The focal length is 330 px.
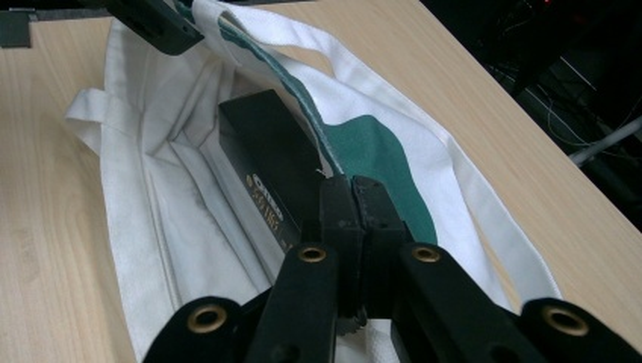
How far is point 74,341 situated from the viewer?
0.20 m

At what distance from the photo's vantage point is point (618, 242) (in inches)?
14.95

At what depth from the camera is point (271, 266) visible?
249 mm

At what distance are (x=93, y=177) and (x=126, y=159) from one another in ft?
0.16

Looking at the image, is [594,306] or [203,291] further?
[594,306]

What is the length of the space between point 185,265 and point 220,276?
23mm

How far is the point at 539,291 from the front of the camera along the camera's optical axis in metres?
0.29

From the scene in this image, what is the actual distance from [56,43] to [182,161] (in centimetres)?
18.6

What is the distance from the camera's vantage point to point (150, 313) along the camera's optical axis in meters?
0.19

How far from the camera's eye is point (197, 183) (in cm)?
24.1

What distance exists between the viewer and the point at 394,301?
0.254 feet

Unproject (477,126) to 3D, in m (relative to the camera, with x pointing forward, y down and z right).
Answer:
(0.417, -0.070, 0.200)

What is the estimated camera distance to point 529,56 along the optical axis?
1.53 m

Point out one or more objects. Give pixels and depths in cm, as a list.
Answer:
- box [265,144]: 24.0 cm

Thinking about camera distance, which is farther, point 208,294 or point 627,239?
point 627,239

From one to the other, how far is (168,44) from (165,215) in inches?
4.32

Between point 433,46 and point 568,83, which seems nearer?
point 433,46

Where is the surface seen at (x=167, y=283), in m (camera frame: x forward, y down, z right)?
(0.196, 0.062, -0.092)
